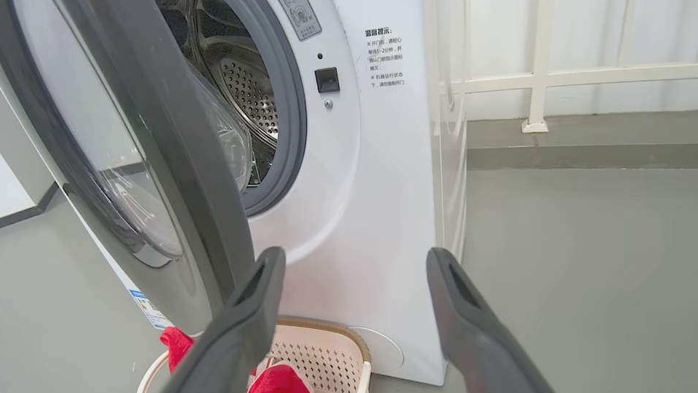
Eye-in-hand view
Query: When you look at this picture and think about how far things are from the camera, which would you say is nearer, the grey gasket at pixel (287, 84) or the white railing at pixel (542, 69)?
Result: grey gasket
